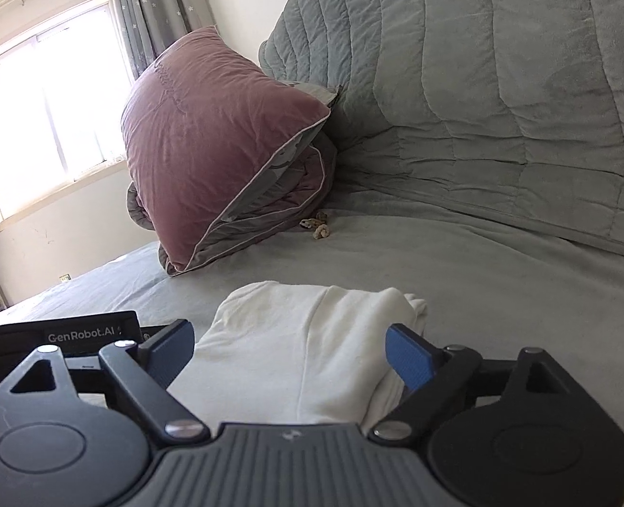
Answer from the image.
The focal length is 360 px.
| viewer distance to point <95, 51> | 201.9cm |
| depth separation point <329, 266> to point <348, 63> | 18.6cm |
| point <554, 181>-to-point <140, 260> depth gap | 78.0cm |
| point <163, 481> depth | 4.4cm |
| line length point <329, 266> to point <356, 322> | 32.2cm |
